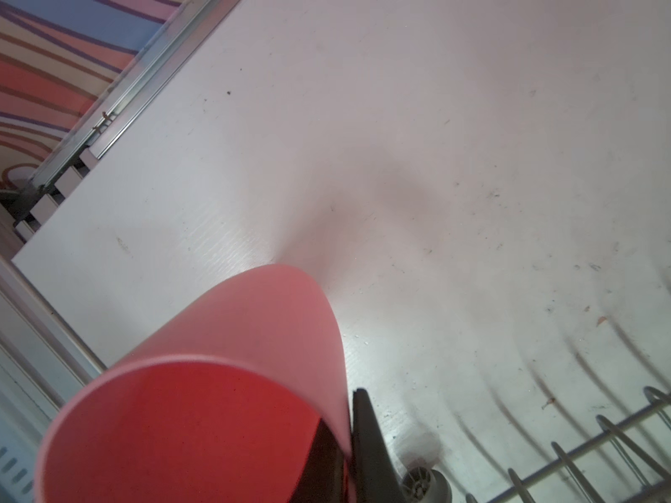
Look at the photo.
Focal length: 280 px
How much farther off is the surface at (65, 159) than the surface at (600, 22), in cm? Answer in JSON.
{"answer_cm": 7.8}
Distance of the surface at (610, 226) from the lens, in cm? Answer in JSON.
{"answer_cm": 17.6}
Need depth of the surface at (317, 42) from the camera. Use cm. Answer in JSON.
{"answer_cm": 17.9}
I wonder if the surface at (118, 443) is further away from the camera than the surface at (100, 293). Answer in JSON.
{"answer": false}
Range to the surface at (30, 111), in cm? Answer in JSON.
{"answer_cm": 21.6}
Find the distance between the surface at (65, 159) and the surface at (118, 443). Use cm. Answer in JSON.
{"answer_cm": 25.4}
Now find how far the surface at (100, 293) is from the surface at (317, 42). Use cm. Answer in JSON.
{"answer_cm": 22.5}
